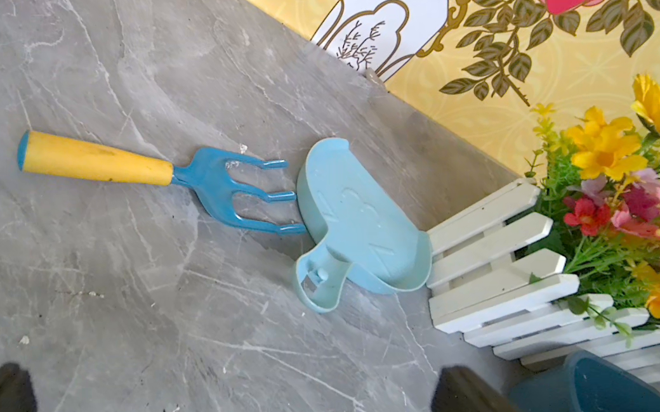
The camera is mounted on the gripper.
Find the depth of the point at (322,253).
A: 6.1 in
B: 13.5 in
B
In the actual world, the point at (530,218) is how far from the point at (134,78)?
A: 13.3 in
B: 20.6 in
A
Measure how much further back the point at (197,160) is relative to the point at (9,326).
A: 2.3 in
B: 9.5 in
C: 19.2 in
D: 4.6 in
D
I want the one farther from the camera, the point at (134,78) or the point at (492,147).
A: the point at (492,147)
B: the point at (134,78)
A
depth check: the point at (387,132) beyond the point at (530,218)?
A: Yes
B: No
A
